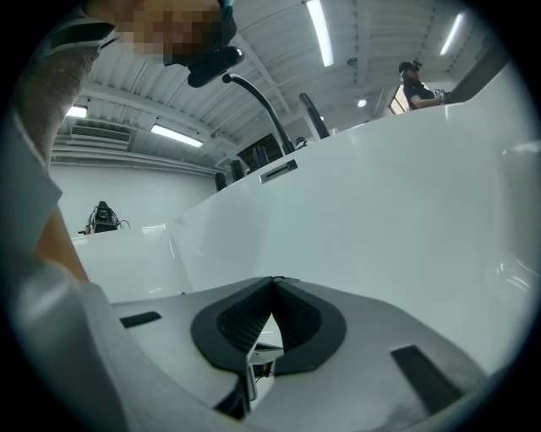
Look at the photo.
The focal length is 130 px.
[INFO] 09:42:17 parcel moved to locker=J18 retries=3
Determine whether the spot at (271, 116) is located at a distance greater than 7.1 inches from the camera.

Yes

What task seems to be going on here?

Someone seems to be working with a gripper inside a white bathtub or basin.

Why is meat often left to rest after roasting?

Resting lets the juices settle back through the meat so that fewer run out when it is cut.

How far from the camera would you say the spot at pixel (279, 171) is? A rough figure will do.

12 inches

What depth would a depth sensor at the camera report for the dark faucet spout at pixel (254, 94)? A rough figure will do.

13 inches

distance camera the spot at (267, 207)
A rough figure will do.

13 inches

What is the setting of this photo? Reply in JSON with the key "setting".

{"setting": "inside a white tub or basin in a large indoor room"}

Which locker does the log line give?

Locker J18

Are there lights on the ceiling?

Yes, there are.

